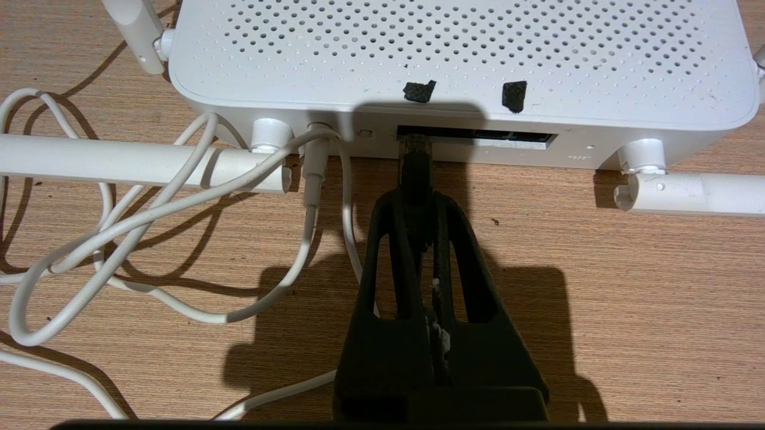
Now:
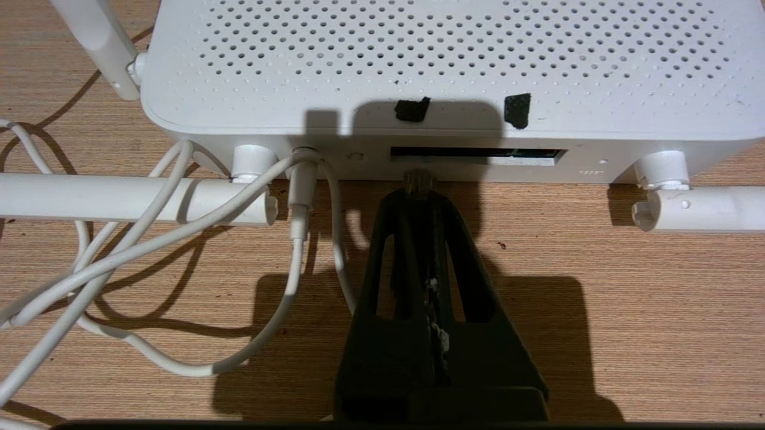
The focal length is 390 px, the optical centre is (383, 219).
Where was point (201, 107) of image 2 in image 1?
[225, 81]
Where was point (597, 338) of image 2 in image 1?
[578, 307]
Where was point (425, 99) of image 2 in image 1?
[431, 82]
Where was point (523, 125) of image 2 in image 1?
[519, 110]
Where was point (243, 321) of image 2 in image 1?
[255, 282]
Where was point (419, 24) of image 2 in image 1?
[428, 13]
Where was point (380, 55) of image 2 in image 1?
[391, 40]
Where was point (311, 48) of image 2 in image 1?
[328, 31]
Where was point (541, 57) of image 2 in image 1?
[538, 49]
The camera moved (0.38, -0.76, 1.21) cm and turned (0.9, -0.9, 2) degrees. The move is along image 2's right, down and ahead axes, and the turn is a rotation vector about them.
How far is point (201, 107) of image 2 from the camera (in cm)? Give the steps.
Same point in image 1: (225, 81)
Lens distortion: small
Without the rotation = (225, 81) rotated by (-0.9, 0.9, -2) degrees = (228, 94)
Shift in x = 228 - 201 = 27 px
Pixels from centre = 228 - 383 = -155 px
Depth = (focal length * move right - pixels from centre * move ahead) / shift = (390 * 0.38 - (-155) * 1.21) / 27 = (148.2 - (-187.55)) / 27 = 335.75 / 27 = 12.4 cm
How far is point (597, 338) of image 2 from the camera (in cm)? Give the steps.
Same point in image 1: (578, 307)
Lens distortion: small
Without the rotation = (578, 307) rotated by (-0.9, 0.9, -2) degrees = (590, 307)
Shift in y = 307 - 338 = -31 px
Pixels from centre = 307 - 219 = 88 px
Depth = (focal length * move down - pixels from centre * move ahead) / shift = (390 * (-0.76) - 88 * 1.21) / (-31) = (-296.4 - 106.48) / (-31) = -402.88 / (-31) = 13.0 cm
